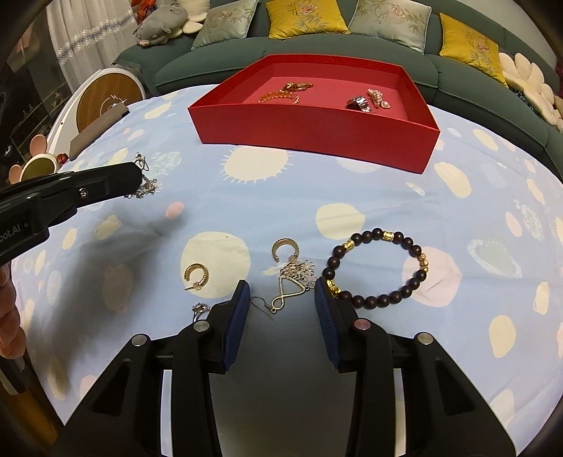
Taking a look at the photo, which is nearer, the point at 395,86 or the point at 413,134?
the point at 413,134

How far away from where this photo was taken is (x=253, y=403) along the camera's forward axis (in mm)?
89

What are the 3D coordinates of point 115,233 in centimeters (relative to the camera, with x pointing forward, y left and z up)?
(17.0, 16.6, -0.6)

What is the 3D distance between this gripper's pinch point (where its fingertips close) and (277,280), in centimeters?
0.6

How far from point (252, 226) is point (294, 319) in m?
0.072

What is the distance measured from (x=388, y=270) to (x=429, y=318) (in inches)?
1.67

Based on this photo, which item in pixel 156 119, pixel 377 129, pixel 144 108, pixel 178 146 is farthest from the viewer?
pixel 144 108

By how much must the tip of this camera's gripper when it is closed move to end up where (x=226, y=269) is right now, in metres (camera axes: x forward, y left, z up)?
(0.009, 0.038, 0.009)

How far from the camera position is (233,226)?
0.157m

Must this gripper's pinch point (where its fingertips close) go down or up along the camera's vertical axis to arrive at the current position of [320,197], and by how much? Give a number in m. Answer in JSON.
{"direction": "up", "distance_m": 0.060}

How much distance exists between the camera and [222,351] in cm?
6.7

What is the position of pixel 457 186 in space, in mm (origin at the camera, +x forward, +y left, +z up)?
(154, -168, 40)

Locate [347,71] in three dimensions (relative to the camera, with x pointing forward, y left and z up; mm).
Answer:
(288, -113, 268)

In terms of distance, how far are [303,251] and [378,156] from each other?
10.9cm

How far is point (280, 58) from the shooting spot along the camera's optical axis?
0.987 ft

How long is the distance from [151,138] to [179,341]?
31.7 centimetres

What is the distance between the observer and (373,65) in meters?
0.260

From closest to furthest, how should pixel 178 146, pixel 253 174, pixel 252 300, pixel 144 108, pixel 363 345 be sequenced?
pixel 363 345, pixel 252 300, pixel 253 174, pixel 178 146, pixel 144 108

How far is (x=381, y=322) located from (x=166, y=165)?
0.254 m

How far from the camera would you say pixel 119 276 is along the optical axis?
14.3 cm

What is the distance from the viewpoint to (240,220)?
0.159 meters

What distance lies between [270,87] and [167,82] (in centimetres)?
98.8

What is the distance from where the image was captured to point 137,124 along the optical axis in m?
0.320

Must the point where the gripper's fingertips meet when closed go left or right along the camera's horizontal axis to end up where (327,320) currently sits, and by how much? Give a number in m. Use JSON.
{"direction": "right", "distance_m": 0.019}

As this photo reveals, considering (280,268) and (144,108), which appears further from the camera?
(144,108)

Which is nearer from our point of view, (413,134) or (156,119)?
(413,134)

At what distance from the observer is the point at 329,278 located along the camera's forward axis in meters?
0.124
